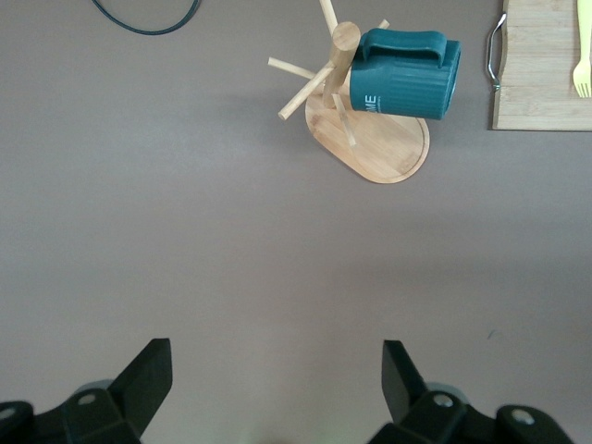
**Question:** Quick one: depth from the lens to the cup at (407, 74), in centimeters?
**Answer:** 34.3

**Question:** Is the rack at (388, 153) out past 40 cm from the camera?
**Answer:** Yep

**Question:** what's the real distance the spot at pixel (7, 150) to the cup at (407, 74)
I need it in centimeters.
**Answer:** 67.6

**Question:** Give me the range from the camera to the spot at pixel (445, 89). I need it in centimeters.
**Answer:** 33.9

